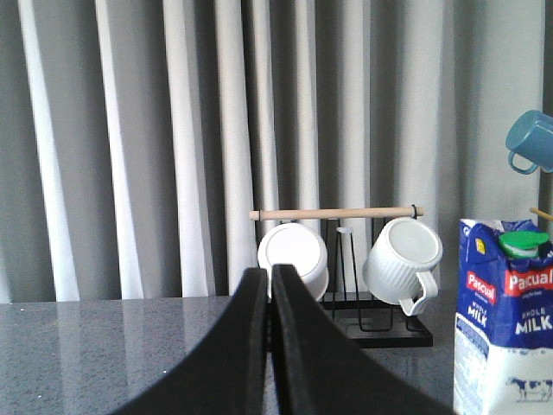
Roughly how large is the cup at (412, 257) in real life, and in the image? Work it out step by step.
Physical size: about 11.2 cm
Opposite edges: (387, 302), (429, 228)
Size in the image = sqrt((429 - 387)^2 + (302 - 228)^2) = 85 px
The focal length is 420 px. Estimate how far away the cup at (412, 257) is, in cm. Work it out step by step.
Depth = focal length * physical size / size in the image = 420 * 11.2 / 85 = 55.3 cm
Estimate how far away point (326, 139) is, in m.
0.73
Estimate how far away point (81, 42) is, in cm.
71.9
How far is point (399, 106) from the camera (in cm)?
71.6
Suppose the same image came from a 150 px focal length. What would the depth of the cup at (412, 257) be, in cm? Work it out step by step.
Depth = focal length * physical size / size in the image = 150 * 11.2 / 85 = 19.8 cm
